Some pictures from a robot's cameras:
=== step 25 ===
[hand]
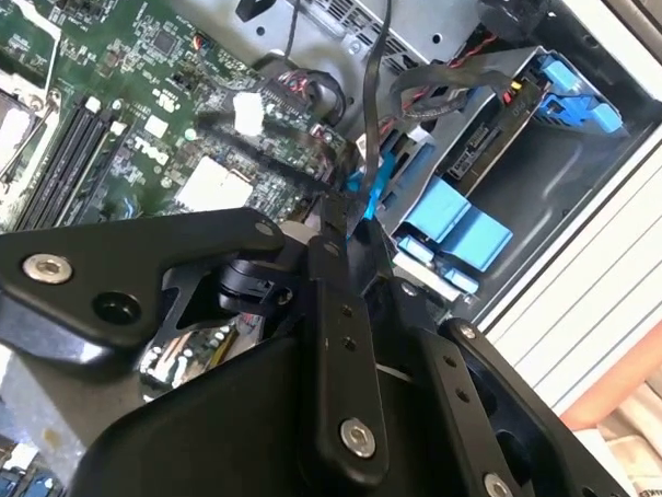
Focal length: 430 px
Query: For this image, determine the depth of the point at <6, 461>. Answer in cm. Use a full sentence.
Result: From the lens, the point at <6, 461> is about 27.6 cm away.
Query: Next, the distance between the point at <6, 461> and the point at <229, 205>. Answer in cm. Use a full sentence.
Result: In the real scene, the point at <6, 461> and the point at <229, 205> are separated by 22.3 cm, point to point.
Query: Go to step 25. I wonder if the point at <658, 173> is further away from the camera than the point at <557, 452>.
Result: Yes
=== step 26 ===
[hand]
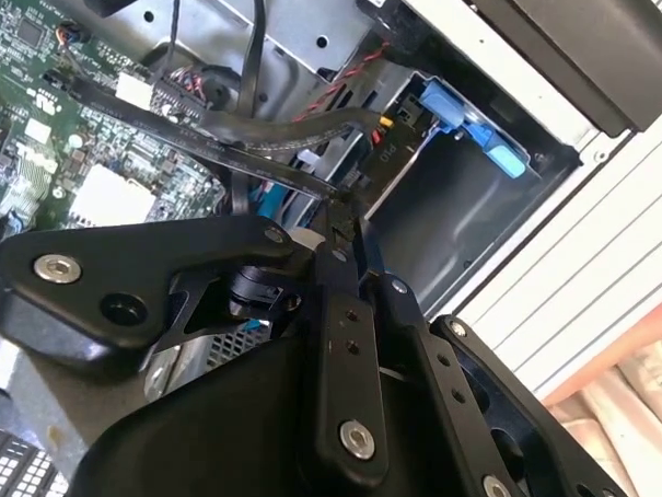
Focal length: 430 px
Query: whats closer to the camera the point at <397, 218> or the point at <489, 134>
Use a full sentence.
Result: Looking at the point at <397, 218> and the point at <489, 134>, the camera sits closer to the point at <489, 134>.
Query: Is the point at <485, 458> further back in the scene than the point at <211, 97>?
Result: No
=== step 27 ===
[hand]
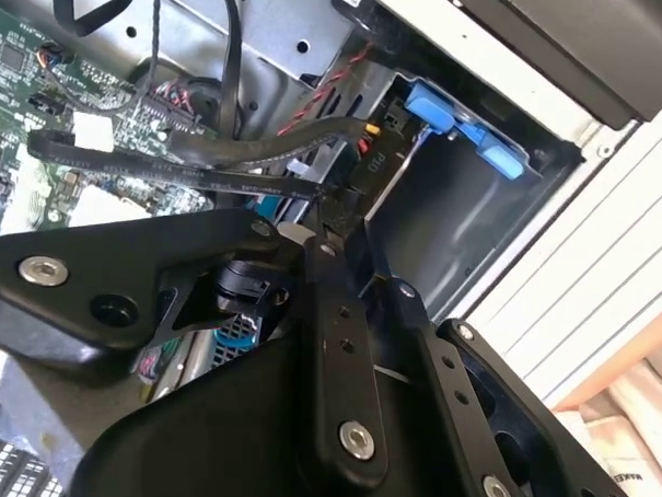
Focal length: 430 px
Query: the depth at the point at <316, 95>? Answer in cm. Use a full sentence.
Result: The distance between the lens and the point at <316, 95> is 20.4 cm.
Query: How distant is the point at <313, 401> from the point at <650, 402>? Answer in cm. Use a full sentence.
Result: The direct distance between the point at <650, 402> and the point at <313, 401> works out to 70.8 cm.
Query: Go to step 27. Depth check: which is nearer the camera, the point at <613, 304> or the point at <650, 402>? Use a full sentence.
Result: Weighing the point at <613, 304> against the point at <650, 402> for camera distance, the nearer is the point at <613, 304>.
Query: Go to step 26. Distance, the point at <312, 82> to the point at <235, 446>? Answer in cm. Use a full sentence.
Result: Measured in 3D, the distance from the point at <312, 82> to the point at <235, 446> is 26.5 cm.
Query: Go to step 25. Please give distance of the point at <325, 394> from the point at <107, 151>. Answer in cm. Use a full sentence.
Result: The 3D distance between the point at <325, 394> and the point at <107, 151> comes to 30.0 cm.
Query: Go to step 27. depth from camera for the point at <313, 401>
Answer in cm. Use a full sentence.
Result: Looking through the camera, the point at <313, 401> is about 6.9 cm away.
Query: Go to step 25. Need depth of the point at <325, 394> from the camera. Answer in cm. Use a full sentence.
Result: In camera coordinates, the point at <325, 394> has a depth of 6.9 cm.
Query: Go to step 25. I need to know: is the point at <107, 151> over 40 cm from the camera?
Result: No
